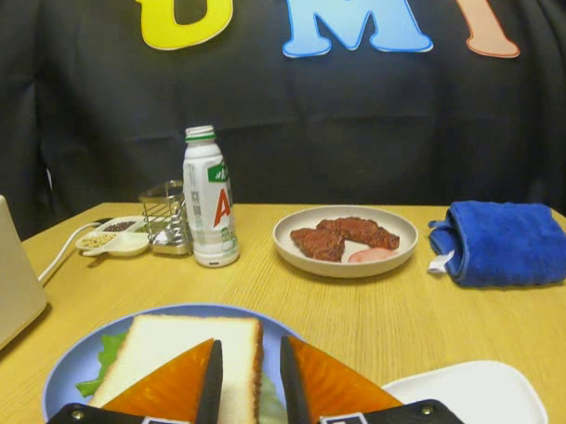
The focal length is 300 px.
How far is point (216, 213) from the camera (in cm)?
39.3
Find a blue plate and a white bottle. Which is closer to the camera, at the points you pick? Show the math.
Blue plate: at (62, 388), depth ≈ 16.3 cm
White bottle: at (206, 174), depth ≈ 37.3 cm
Compare the depths: 16.3 < 37.3
Closer to the camera: blue plate
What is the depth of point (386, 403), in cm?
7.8
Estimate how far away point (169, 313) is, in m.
0.272
